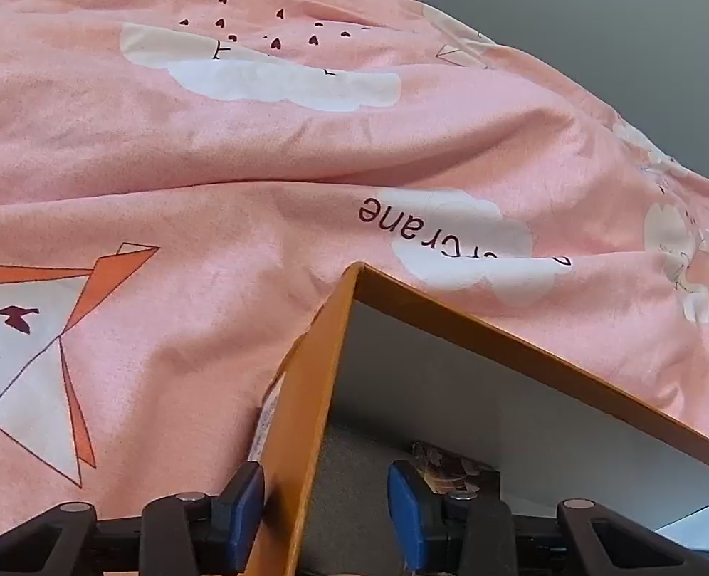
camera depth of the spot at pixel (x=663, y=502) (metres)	0.28
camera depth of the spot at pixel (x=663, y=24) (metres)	1.53
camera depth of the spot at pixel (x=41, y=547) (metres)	0.07
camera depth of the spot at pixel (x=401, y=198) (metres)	0.36
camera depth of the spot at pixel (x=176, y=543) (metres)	0.08
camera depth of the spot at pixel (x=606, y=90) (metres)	1.76
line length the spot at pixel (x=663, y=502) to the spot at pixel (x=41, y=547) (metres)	0.34
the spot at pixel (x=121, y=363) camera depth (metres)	0.21
